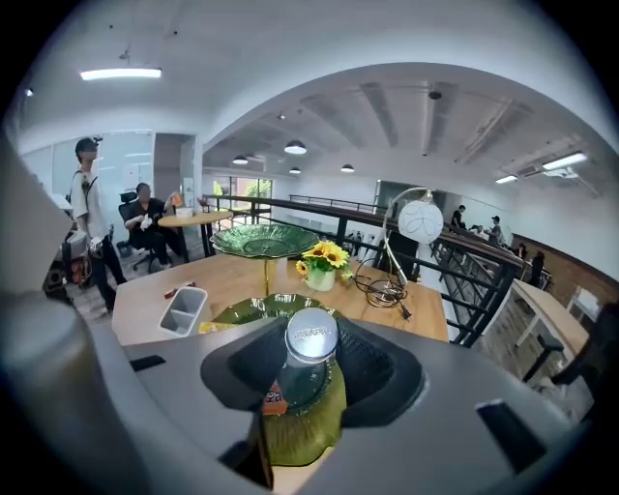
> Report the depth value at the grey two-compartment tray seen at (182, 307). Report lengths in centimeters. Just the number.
30.1
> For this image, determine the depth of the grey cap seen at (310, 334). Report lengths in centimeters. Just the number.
9.4
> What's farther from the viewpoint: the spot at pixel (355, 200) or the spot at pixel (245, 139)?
spot at pixel (355, 200)
